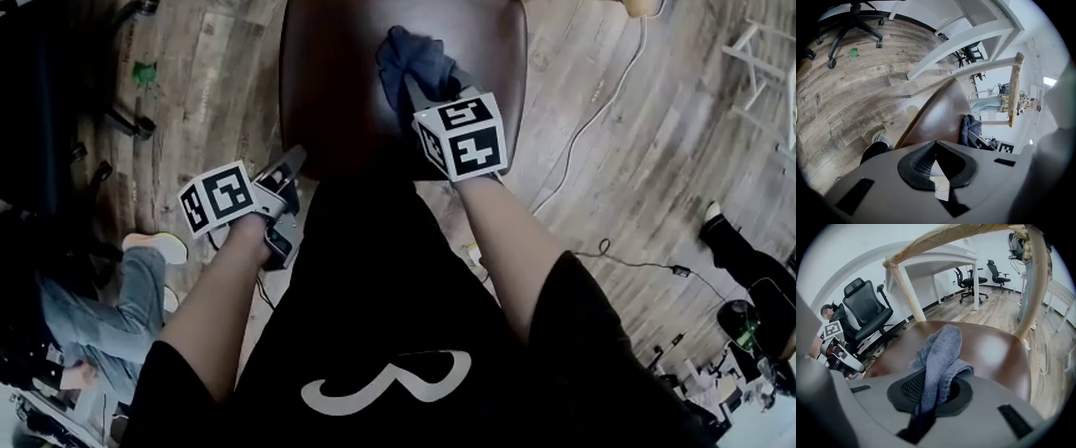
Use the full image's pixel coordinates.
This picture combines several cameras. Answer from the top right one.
**Question:** Where along the depth axis is the surface at (895, 99), counting from the camera?
**Answer:** 45.2 cm

**Question:** From where this photo was taken, how far away is the surface at (961, 58)?
**Answer:** 127.9 cm

**Question:** Camera-to-cloth at (969, 128) range?
**Answer:** 23.9 cm

**Question:** Give the depth of the seat at (936, 116) relative to the camera.
**Answer:** 14.8 cm

